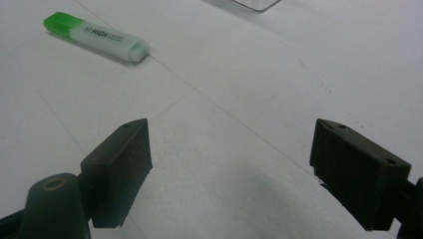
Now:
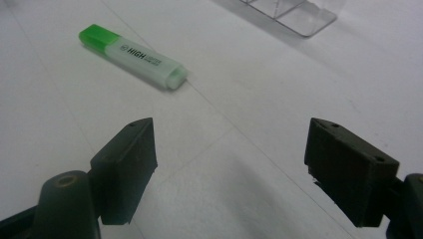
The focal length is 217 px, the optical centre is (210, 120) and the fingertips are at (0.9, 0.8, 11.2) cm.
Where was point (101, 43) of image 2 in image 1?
[65, 26]
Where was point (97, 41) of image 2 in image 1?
[61, 25]
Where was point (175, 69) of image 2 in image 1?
[136, 43]
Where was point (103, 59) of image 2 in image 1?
[68, 43]
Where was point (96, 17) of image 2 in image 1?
[61, 8]
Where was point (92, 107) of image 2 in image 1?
[58, 84]
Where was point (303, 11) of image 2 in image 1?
out of view
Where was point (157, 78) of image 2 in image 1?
[119, 52]
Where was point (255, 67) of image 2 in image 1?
[213, 39]
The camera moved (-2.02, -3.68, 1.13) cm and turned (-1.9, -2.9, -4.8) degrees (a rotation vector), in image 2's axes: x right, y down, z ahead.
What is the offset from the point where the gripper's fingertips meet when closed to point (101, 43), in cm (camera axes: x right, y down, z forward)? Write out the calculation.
Same point in image 1: (65, 26)
Lens distortion: small
With the camera's turn undone = (65, 26) rotated by (1.9, 2.9, 4.8) degrees = (87, 9)
Disparity in y = 9 - 43 = -34 px
Pixels from centre = 9 - 120 = -111 px
Depth = (focal length * move down - pixels from centre * move ahead) / disparity = (217 * (-3.68) - (-111) * 1.13) / (-34) = (-798.56 - (-125.43)) / (-34) = -673.13 / (-34) = 19.8 cm
Right of the camera ≈ -10.1 cm
Down from the camera ≈ -7.1 cm
From the fingertips = (right, down, depth) - fingertips = (-10.1, -7.1, 19.8) - (0.9, 0.8, 11.2) = (-11.0, -7.9, 8.6) cm
Between the fingers? no
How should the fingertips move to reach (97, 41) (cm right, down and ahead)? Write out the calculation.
Same point in image 1: (61, 25)
Lens distortion: small
With the camera's turn undone = (61, 25) rotated by (1.9, 2.9, 4.8) degrees = (83, 8)
Disparity in y = 8 - 41 = -33 px
Pixels from centre = 8 - 120 = -112 px
Depth = (focal length * move down - pixels from centre * move ahead) / disparity = (217 * (-3.68) - (-112) * 1.13) / (-33) = (-798.56 - (-126.56)) / (-33) = -672 / (-33) = 20.4 cm
Right of the camera = (x - centre x) * depth / focal length = (97 - 210) * 20.4 / 217 = -10.6 cm
Down from the camera = (y - centre y) * depth / focal length = (41 - 120) * 20.4 / 217 = -7.4 cm
From the fingertips = (right, down, depth) - fingertips = (-10.6, -7.4, 20.4) - (0.9, 0.8, 11.2) = (-11.5, -8.2, 9.2) cm
Between the fingers? no
